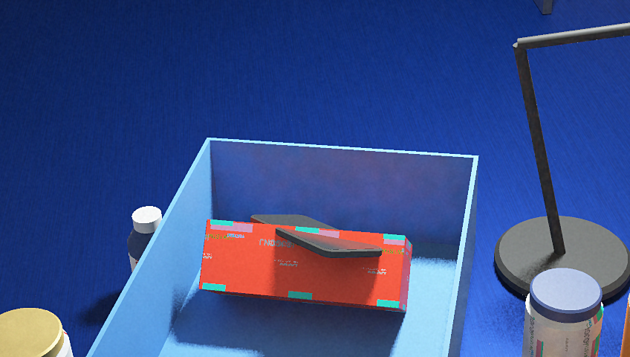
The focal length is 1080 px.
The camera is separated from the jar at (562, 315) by 94.7 centimetres.
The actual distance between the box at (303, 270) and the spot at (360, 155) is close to 16.4 centimetres.
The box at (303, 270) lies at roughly 106.5 centimetres from the camera.
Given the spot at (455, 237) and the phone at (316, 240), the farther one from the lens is the spot at (455, 237).
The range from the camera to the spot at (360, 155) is 116.5 centimetres.
